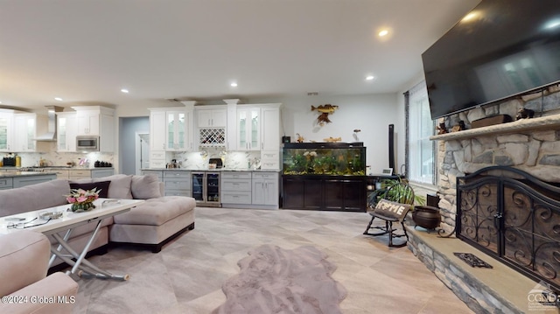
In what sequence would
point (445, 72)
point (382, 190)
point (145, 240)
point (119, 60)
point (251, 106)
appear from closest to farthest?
point (445, 72), point (145, 240), point (119, 60), point (382, 190), point (251, 106)

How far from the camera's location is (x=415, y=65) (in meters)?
3.81

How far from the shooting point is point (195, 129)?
5.89 meters

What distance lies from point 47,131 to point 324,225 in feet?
26.9

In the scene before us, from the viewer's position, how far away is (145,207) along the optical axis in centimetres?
310

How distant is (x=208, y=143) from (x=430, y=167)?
4.91 metres

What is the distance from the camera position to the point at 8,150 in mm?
6660

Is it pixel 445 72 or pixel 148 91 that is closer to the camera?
pixel 445 72

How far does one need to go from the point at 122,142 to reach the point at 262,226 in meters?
5.38

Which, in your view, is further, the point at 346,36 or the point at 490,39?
the point at 346,36

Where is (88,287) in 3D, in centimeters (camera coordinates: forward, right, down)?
(212, -175, 119)

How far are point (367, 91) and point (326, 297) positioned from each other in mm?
4618

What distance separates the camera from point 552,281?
160cm

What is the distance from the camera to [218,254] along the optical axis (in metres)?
2.88

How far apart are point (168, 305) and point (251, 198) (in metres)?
3.55

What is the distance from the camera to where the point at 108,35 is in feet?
9.30

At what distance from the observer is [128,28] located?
2.68 meters

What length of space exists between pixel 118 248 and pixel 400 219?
3.71 meters

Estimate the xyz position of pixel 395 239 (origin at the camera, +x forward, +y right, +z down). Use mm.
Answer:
(3410, 1705, 1210)

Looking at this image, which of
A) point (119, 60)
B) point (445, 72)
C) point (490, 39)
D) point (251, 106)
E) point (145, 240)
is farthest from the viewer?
point (251, 106)

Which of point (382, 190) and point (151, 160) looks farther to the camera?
point (151, 160)

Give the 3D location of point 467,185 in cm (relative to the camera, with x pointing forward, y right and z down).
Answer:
(247, 200, 31)

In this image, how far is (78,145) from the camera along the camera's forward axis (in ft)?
21.0
